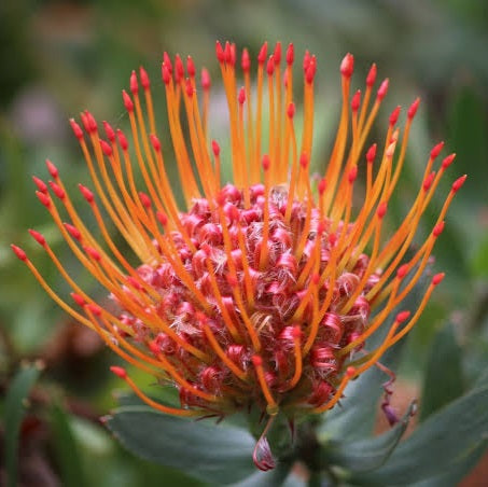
depth reading for the green leaf seen at (x=370, y=381) (centimetres):
26.6
